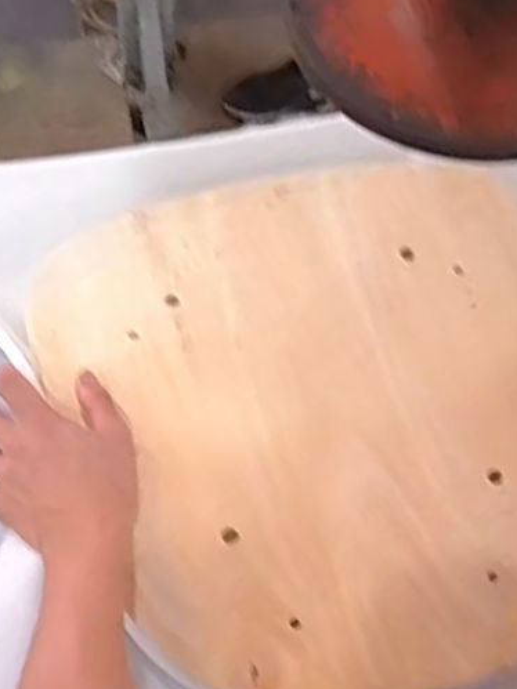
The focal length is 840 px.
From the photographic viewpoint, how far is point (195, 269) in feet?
2.30

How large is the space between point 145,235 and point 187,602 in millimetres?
309

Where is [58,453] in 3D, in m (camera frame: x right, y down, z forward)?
(-0.141, 0.077, 0.579)

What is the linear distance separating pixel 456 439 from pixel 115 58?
1.57 metres

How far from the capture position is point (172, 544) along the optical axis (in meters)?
0.59

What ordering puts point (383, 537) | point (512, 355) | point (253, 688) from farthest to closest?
point (512, 355) > point (383, 537) > point (253, 688)

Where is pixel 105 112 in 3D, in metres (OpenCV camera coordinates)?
(-0.346, -0.519, 1.911)

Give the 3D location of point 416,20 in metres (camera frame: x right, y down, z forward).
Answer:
(0.061, -0.127, 0.347)

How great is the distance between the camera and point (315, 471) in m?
0.63

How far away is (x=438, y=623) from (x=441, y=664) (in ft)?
0.09

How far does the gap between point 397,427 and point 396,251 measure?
0.16m

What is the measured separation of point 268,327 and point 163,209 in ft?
0.47

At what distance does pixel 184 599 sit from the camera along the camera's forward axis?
0.57m

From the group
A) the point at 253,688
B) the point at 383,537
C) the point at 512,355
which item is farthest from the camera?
the point at 512,355

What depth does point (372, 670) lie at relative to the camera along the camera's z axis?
0.56m

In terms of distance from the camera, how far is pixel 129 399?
639 millimetres

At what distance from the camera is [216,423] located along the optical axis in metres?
0.64

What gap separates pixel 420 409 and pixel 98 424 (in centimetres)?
24.6

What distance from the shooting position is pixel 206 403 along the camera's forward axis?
645 mm

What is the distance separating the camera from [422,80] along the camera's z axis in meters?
0.34

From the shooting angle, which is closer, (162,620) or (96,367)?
(162,620)

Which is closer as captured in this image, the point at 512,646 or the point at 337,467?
the point at 512,646

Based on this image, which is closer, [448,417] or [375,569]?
[375,569]
